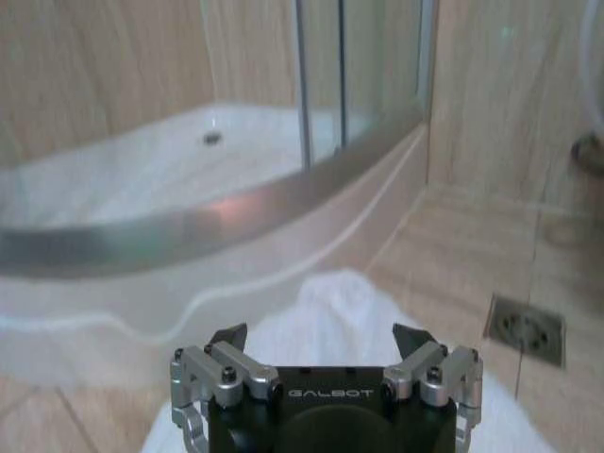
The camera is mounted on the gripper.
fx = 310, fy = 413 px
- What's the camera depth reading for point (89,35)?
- 924 mm or so.
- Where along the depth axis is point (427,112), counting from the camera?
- Depth: 822 mm.
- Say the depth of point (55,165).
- 867 mm from the camera.
